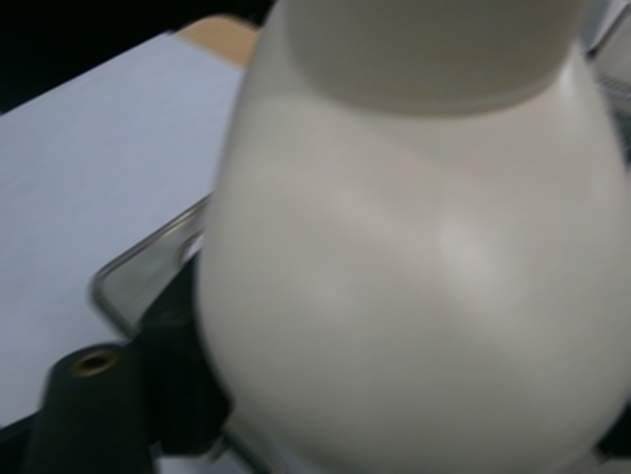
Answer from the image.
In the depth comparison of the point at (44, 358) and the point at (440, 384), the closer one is the point at (440, 384).
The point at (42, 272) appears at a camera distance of 276 mm.
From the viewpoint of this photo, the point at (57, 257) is 282 mm away.
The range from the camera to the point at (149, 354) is 73 mm.
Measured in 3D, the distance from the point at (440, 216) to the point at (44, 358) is 247 mm.
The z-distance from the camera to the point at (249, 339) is 62 mm.
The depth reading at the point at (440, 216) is 60 mm.
